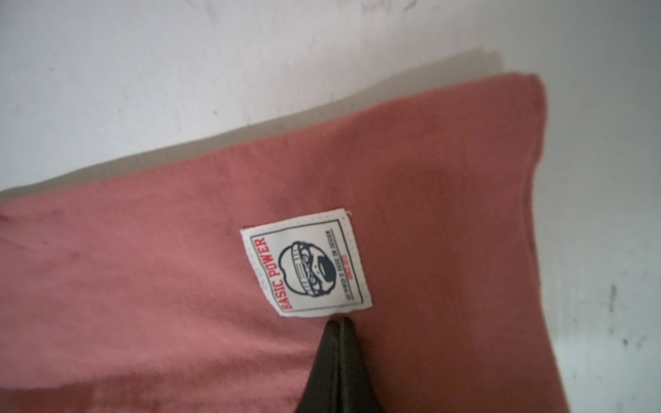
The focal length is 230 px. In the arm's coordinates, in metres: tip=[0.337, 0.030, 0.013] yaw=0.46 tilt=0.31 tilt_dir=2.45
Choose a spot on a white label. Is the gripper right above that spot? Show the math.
White label: at (305, 262)
Spot straight below the gripper: (334, 328)
Error right in the picture ~ -0.010 m
Error up in the picture ~ 0.030 m
Picture right, in the arm's axes = (cos(yaw), sin(yaw)) = (cos(0.46), sin(0.46)) = (0.896, 0.444)
Picture up, in the arm's axes = (-sin(yaw), cos(yaw)) = (-0.444, 0.896)
Move = error right * picture right + error up * picture up = -0.010 * (0.896, 0.444) + 0.030 * (-0.444, 0.896) = (-0.022, 0.022) m
Goal = tip + move = (0.337, 0.030) + (-0.022, 0.022) = (0.315, 0.052) m
Length of the move = sqrt((-0.022)**2 + 0.022**2) = 0.031 m
Lined up (within 0.02 m)? 0.031 >= 0.02, so no
